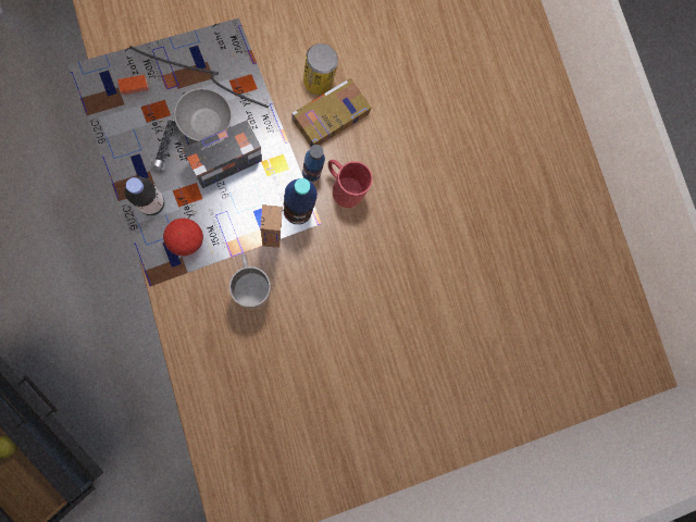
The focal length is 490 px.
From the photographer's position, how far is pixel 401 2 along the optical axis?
1282 mm

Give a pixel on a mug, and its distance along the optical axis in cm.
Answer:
(351, 182), 119.0 cm

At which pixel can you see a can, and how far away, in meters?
[320, 69], 1.105 meters

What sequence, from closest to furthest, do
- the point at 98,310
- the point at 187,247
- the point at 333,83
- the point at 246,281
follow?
the point at 187,247 < the point at 246,281 < the point at 333,83 < the point at 98,310

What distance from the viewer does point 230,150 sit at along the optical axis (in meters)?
1.063

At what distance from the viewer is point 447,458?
113.7 cm

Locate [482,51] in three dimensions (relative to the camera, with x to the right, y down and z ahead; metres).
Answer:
(0.355, -0.553, 1.297)

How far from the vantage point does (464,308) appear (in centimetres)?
119.3

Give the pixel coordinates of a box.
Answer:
[271, 225]

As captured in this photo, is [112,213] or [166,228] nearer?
[166,228]

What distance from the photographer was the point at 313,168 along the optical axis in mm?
1082

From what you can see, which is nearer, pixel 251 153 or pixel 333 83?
pixel 251 153

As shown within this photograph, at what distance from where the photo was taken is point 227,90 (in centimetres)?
117.4

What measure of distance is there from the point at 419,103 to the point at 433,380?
0.687m

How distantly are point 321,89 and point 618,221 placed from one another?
2.752 ft

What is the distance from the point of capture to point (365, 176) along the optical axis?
112.4 centimetres

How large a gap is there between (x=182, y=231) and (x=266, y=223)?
0.218m

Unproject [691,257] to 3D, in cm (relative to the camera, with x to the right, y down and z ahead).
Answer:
(77.3, -0.9, 110.6)

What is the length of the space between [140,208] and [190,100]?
0.286m

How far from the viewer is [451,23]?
129.5 cm
